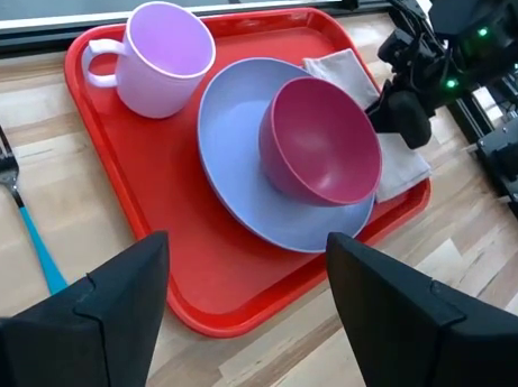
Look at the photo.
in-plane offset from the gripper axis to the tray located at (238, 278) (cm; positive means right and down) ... 0.8, 16.7
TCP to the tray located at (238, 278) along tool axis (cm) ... 23.4
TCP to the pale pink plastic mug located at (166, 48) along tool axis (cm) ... 31.7
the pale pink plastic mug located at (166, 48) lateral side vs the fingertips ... left
